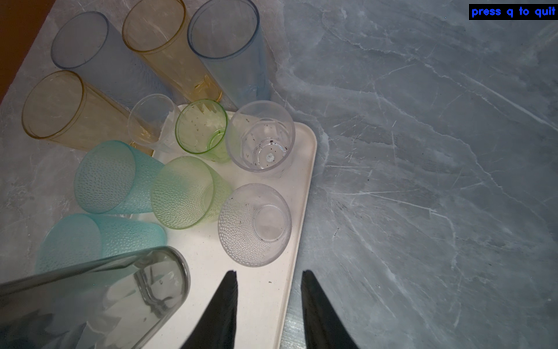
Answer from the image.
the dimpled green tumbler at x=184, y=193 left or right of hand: Left.
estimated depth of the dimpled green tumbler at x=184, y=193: 216 mm.
